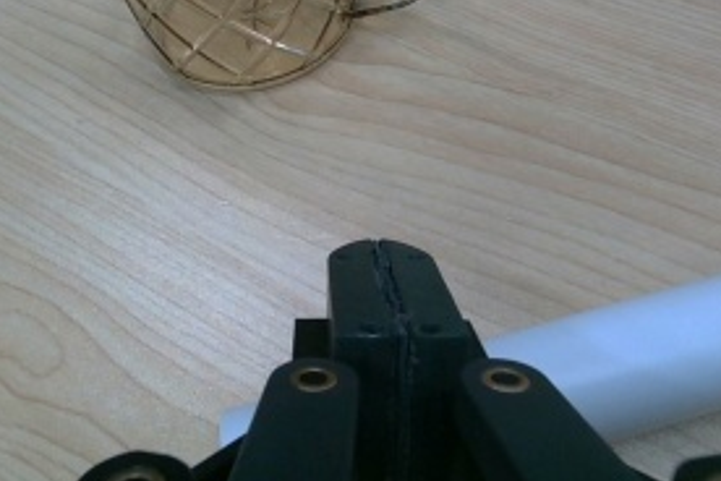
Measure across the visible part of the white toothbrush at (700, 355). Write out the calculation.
Physical size ≈ 2.6 cm
Endpoints: (682, 285), (715, 409)
Size in pixels = sqrt((715 - 682)^2 + (409 - 285)^2) = 128 px
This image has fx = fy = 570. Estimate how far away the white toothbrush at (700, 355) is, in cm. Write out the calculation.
Depth = focal length * physical size / size in pixels = 570 * 2.6 / 128 = 11.6 cm
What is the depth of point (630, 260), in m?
0.135
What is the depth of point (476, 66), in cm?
17.0
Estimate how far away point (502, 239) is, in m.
0.141
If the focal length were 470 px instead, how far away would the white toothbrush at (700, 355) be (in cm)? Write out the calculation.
Depth = focal length * physical size / size in pixels = 470 * 2.6 / 128 = 9.5 cm
